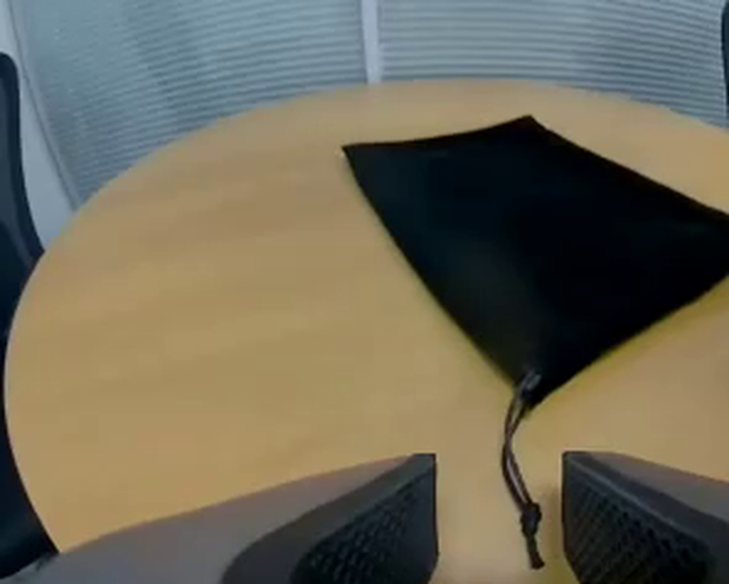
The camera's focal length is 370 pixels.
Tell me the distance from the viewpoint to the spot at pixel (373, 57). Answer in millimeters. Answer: 810 millimeters
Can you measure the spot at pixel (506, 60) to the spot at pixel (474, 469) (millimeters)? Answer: 932 millimeters
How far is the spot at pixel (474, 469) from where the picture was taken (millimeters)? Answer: 128 millimeters
